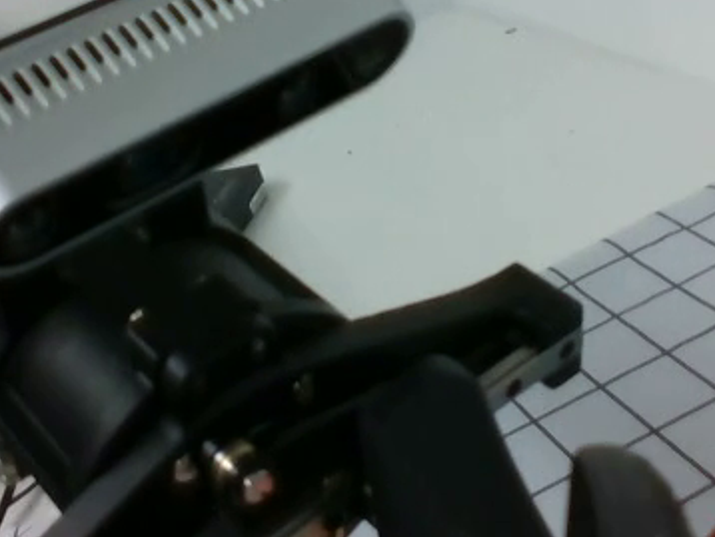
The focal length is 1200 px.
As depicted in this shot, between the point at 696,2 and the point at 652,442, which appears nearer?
the point at 652,442

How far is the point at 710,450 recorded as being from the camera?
1.822 feet

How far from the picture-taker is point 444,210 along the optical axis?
0.828 m

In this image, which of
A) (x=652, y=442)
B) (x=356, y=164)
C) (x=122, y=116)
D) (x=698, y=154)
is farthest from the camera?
(x=356, y=164)

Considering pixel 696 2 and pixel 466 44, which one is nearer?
pixel 696 2

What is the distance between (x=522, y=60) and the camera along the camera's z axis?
1.024 metres

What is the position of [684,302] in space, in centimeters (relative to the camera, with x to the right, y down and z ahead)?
(17.3, 1.8, 65.5)

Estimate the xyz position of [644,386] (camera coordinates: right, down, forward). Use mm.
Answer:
(140, 58, 606)

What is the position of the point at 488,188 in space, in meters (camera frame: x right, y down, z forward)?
(0.091, -0.056, 0.837)

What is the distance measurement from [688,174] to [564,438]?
25.2 cm

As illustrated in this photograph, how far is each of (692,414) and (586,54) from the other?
478 millimetres

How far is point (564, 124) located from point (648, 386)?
1.071 ft

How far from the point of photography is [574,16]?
0.983 meters

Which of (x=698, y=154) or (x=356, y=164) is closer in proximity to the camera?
(x=698, y=154)

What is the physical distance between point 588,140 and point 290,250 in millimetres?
223

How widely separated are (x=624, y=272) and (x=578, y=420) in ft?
0.412

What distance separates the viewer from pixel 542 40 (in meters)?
1.045

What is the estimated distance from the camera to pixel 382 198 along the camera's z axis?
875mm

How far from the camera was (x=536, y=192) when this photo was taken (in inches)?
31.92

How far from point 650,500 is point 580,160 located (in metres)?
0.747

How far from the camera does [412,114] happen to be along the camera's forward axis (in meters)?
0.998

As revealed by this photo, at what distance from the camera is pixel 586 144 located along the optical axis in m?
0.850

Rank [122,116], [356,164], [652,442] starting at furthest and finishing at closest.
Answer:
[356,164]
[652,442]
[122,116]
